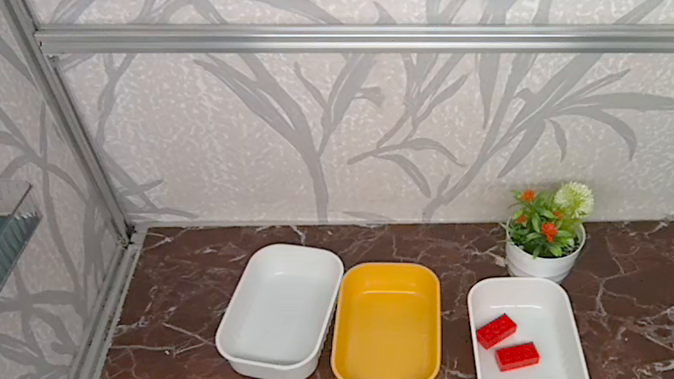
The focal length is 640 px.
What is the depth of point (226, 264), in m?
1.18
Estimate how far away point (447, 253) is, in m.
1.19
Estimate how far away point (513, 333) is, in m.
1.06
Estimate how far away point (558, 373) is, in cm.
102.6
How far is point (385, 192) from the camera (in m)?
1.21
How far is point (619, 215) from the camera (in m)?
1.27
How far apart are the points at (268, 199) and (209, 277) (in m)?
0.19
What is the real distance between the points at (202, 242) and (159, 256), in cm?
8.1
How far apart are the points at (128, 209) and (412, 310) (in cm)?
59.1
